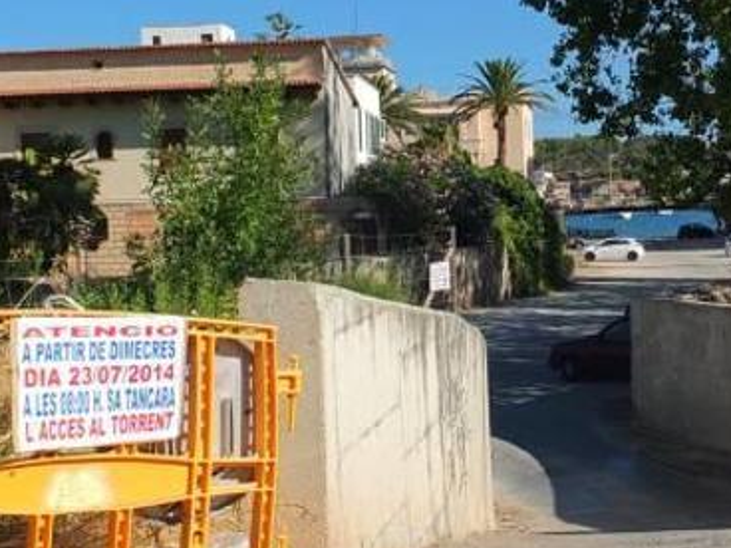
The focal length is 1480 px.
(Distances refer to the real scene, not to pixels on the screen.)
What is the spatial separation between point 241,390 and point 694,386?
50.6 ft

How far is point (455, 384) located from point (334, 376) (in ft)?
16.0

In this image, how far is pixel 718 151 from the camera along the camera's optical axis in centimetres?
2056

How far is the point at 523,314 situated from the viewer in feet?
144

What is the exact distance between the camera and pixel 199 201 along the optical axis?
671 inches

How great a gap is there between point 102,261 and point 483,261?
16.5 m

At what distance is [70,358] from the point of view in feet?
14.5

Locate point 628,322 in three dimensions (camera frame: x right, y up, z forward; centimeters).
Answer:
(477, -88, 2693)

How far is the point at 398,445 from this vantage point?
9047 mm

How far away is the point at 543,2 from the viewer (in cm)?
2190

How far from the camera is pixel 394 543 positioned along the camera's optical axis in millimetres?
8842

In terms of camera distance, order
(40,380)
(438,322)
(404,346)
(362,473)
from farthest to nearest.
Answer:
(438,322)
(404,346)
(362,473)
(40,380)

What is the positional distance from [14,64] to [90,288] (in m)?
37.5

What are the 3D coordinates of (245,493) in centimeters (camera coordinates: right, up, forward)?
(-41, -76, 513)

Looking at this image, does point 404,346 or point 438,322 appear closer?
point 404,346

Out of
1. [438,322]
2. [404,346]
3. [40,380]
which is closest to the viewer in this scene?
[40,380]

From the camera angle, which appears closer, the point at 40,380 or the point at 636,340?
the point at 40,380

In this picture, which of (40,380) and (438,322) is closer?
(40,380)

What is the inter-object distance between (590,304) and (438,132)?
1038 centimetres

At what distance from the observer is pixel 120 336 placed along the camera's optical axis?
454 cm

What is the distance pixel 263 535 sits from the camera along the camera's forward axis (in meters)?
5.09

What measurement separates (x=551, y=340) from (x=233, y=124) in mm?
18895

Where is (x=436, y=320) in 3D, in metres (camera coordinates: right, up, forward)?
(0.53, -0.35, 11.20)
